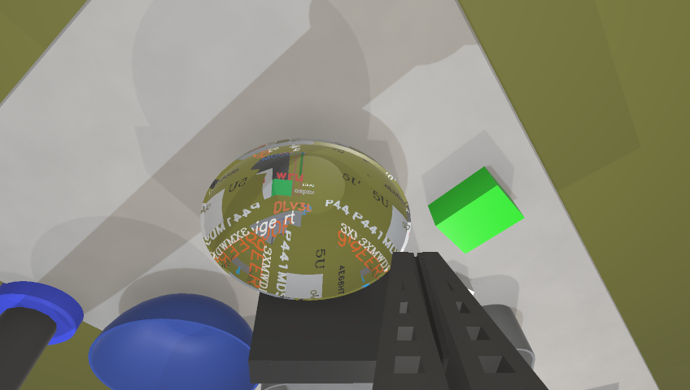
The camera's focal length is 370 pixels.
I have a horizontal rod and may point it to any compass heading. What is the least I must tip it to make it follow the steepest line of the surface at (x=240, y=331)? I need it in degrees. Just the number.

77

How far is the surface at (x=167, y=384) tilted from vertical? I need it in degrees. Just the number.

21

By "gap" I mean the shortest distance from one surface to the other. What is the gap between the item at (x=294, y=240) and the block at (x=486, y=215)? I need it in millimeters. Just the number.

48

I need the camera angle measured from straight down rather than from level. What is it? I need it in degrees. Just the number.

36

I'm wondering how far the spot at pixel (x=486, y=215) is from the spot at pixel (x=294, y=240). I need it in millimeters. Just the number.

178

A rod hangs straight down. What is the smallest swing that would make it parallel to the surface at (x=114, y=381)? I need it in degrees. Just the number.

11

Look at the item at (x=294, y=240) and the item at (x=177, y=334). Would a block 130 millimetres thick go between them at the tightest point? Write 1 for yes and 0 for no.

0

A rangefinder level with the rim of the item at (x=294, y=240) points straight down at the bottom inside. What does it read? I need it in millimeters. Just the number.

65

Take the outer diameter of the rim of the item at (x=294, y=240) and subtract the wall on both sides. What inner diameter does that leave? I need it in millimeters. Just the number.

156

